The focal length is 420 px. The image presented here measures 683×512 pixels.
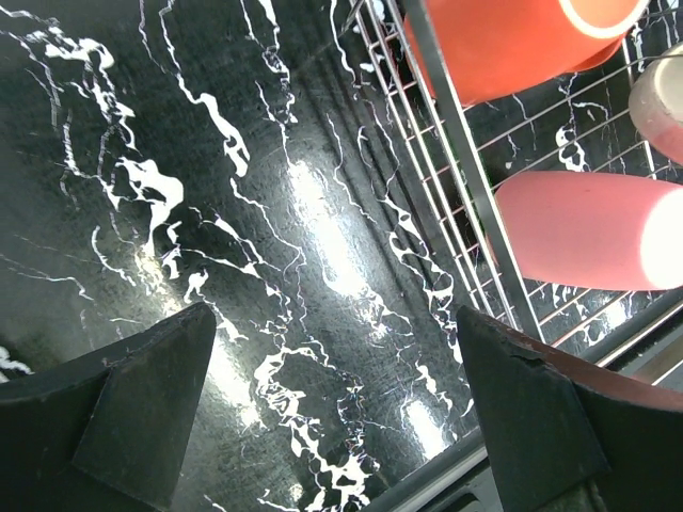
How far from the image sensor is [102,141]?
0.235 metres

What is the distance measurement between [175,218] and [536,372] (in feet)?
0.735

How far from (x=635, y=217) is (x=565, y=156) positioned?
0.153 metres

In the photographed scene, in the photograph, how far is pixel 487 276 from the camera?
33.6cm

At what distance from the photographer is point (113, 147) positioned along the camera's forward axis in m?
0.237

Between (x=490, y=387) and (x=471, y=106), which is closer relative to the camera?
(x=490, y=387)

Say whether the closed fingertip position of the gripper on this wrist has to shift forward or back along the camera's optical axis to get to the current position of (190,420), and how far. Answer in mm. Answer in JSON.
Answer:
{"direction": "back", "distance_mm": 25}

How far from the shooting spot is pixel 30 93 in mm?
220

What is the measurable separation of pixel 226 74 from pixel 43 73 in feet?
0.314

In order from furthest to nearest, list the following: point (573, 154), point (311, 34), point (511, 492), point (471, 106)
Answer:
point (573, 154) → point (471, 106) → point (311, 34) → point (511, 492)

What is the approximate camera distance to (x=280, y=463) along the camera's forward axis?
1.001ft

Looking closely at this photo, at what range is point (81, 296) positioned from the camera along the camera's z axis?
0.802 feet

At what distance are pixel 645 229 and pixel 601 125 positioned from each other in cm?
18.8

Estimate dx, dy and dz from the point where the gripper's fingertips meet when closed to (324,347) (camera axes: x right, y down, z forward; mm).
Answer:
(-11, 44, 152)

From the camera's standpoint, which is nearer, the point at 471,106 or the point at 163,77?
the point at 163,77

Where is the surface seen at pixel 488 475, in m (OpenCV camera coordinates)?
(0.131, 0.195, 0.373)

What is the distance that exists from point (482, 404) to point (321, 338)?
7.24 inches

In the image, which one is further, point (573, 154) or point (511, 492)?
point (573, 154)

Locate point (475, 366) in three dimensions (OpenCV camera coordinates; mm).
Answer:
(42, 34, 131)

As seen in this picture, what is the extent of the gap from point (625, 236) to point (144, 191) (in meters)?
0.266

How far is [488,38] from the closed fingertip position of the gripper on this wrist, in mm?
153

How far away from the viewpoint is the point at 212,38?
24.4 cm

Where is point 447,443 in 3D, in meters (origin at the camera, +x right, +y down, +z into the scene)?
(0.089, 0.157, 0.353)

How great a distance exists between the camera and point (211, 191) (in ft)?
0.846

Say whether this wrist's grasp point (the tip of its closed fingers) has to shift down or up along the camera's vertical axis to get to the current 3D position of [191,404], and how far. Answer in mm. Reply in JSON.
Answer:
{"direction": "down", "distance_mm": 25}

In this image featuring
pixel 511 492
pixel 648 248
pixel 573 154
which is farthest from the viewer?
pixel 573 154

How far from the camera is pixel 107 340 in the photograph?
0.253m
